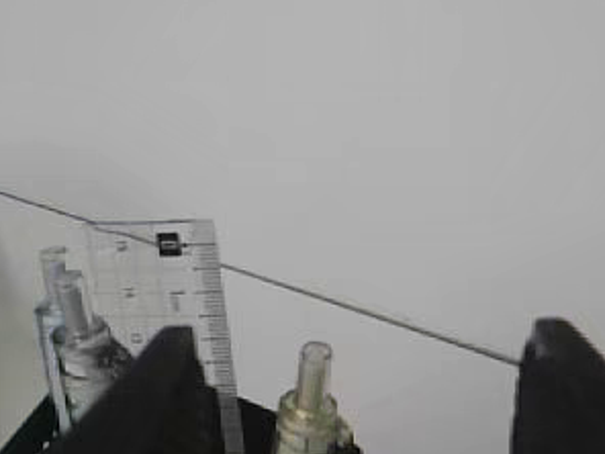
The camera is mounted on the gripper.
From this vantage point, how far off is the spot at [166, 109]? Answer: Looking through the camera, the spot at [166, 109] is about 47.6 cm away.
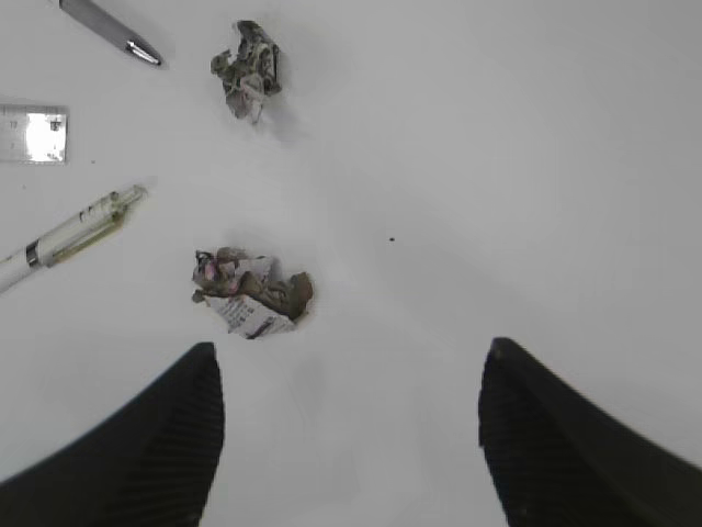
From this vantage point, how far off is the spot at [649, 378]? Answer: Looking through the camera, the spot at [649, 378] is about 25.5 cm away.
